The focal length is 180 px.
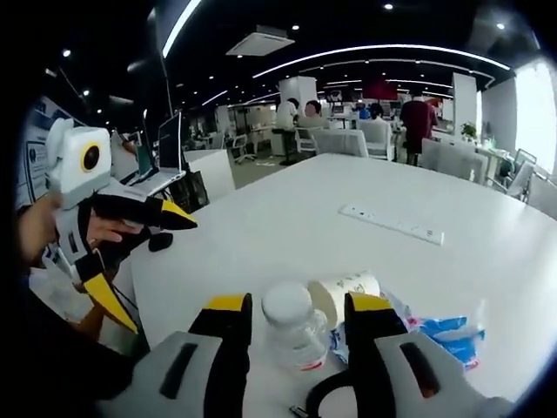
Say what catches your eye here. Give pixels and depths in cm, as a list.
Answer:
- white table (261, 226): 49.8 cm
- bottle (294, 326): 10.0 cm

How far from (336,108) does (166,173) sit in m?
3.539

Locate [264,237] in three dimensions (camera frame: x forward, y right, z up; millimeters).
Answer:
(455, -75, -62)

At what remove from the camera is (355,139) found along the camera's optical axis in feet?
3.169

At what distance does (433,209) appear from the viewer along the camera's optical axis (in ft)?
1.515

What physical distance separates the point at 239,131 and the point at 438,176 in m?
5.289

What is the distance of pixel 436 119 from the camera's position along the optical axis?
1866mm

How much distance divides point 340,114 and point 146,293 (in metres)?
3.865

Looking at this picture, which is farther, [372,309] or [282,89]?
[282,89]

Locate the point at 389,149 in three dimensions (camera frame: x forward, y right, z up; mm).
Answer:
(2104, 1265, 840)

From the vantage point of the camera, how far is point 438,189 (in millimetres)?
569

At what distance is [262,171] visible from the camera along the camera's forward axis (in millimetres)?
3410

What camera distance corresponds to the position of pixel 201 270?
369mm

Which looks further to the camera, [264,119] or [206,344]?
[264,119]

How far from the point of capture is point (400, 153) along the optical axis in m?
2.379

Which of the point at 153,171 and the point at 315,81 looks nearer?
the point at 153,171

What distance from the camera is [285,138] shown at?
3414mm

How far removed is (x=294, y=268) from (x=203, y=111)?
6.365 metres
